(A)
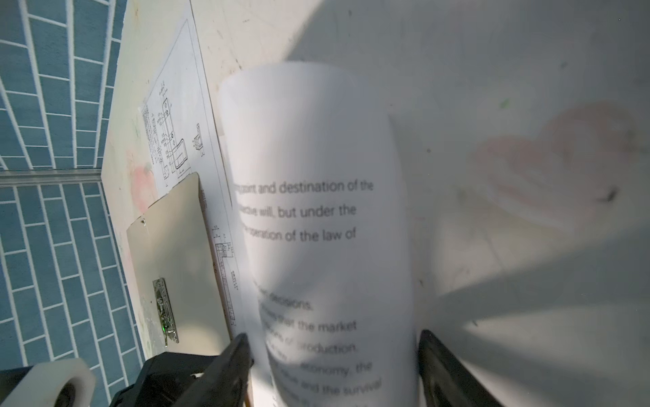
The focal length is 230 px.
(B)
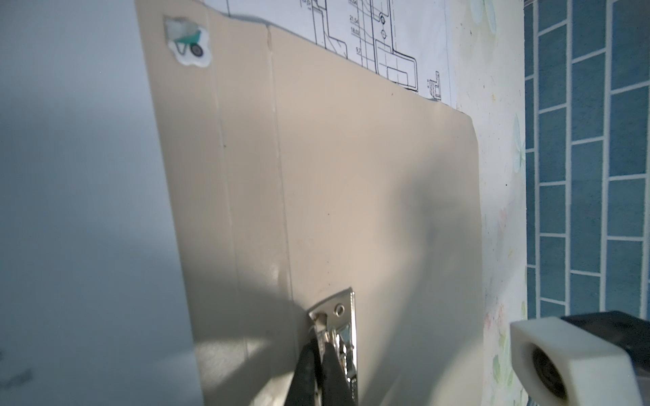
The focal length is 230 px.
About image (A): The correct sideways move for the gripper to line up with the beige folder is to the left.
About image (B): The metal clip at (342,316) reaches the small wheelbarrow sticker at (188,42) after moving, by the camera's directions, 2.1 in to the left, 3.8 in up and 1.8 in back.
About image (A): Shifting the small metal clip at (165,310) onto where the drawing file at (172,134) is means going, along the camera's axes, 3.5 in to the right, 9.2 in up and 4.4 in back.
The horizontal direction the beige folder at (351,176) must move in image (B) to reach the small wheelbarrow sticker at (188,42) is left.
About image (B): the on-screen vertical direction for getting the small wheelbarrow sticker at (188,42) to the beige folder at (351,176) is down
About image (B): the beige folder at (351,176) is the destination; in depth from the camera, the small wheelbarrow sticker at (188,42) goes farther
